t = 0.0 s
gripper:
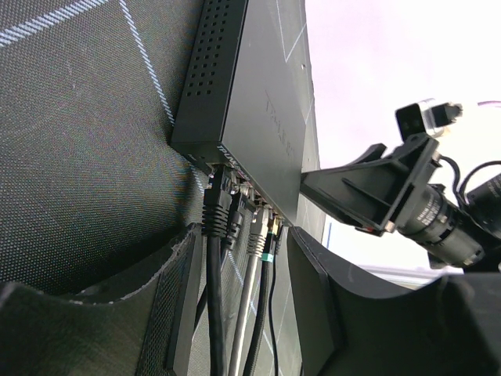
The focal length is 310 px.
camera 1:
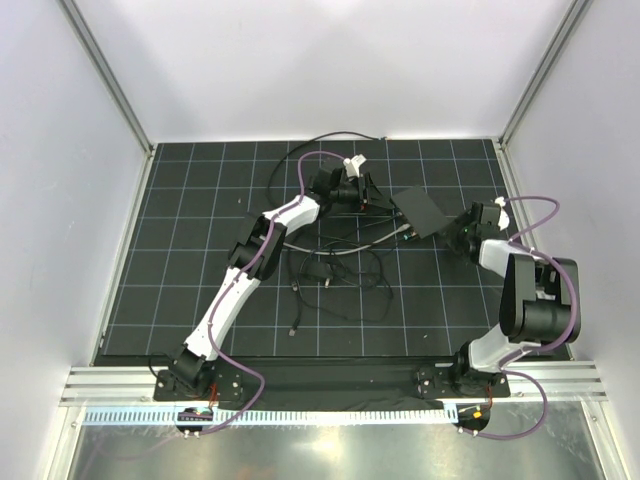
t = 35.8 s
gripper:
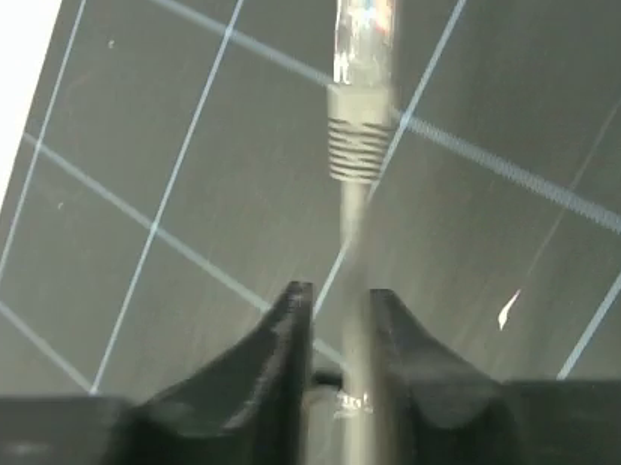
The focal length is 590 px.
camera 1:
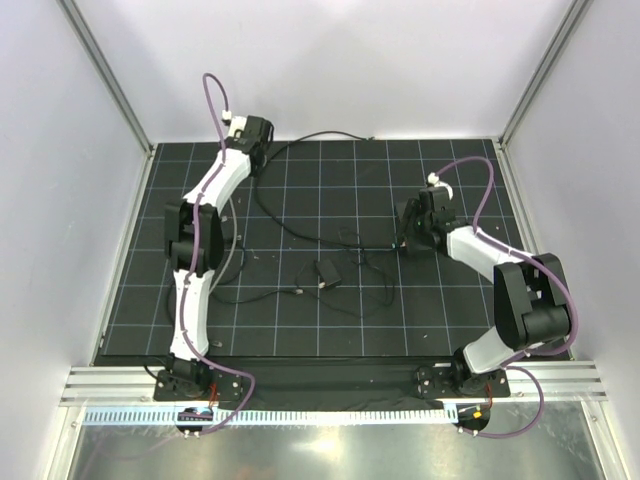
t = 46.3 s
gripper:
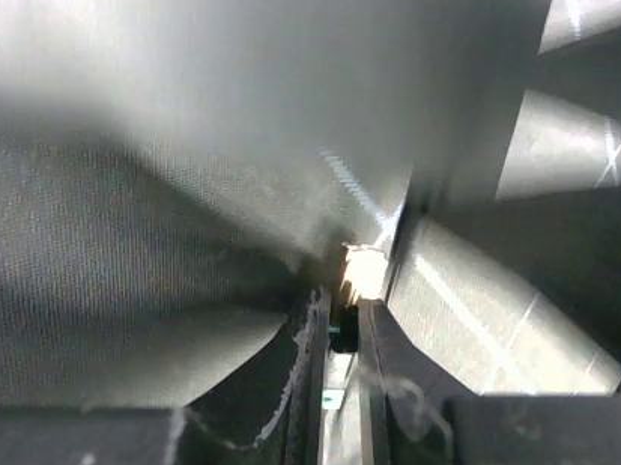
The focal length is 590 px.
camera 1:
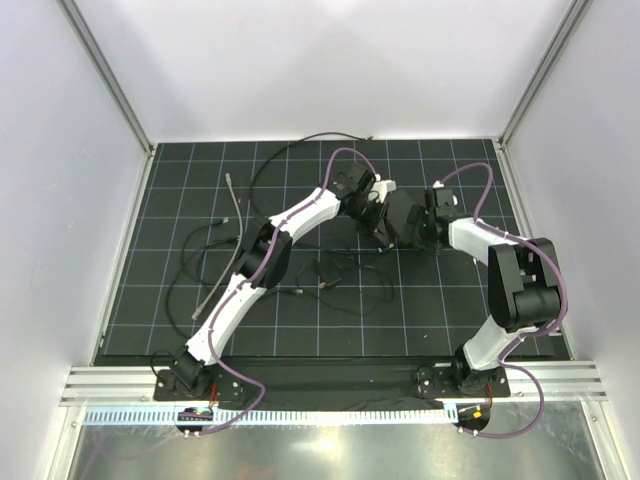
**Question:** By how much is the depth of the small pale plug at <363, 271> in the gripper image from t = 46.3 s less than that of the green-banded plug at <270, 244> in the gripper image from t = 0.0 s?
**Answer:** 6.6 centimetres

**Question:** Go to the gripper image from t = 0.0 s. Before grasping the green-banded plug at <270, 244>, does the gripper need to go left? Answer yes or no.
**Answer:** no

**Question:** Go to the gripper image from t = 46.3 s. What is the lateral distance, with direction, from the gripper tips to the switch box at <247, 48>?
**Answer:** left: 1.7 centimetres

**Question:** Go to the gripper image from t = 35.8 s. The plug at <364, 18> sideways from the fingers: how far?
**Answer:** right: 0.6 centimetres

